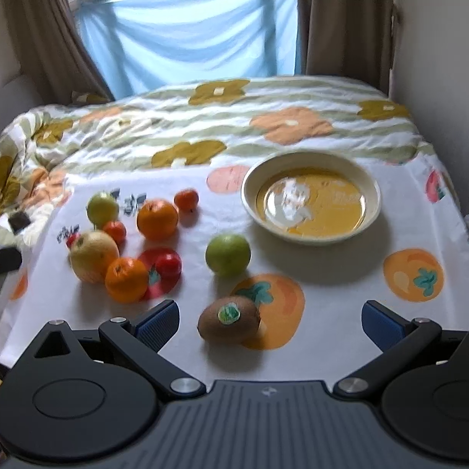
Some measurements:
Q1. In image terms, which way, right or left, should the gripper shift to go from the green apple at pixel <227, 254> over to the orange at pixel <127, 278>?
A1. Left

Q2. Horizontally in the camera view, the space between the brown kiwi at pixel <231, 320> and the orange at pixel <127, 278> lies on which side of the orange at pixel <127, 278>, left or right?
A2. Right

